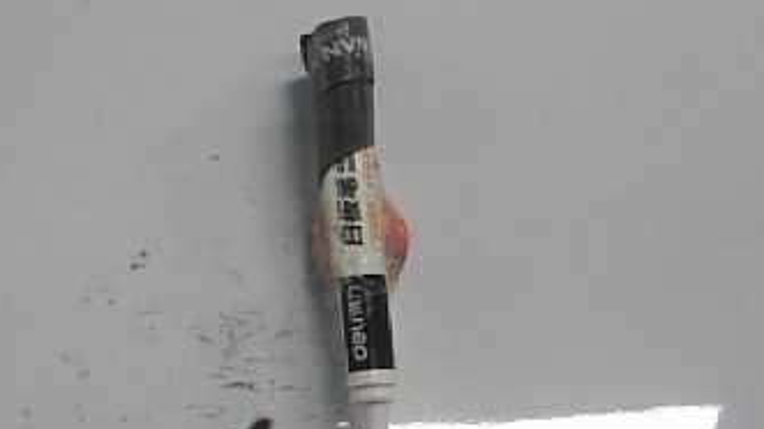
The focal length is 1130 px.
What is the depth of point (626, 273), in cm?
35.0
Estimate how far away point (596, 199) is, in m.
0.355
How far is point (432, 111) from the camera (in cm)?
36.2
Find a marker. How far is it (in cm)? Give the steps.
Position in the image: (358, 224)
Opposite edges: (314, 251), (407, 245)
Apparent size = √((407 - 314)² + (251 - 245)²) = 93 px
True size ≈ 2.8 cm
Depth = focal length × true size / apparent size = 1130 × 2.8 / 93 = 34.0 cm
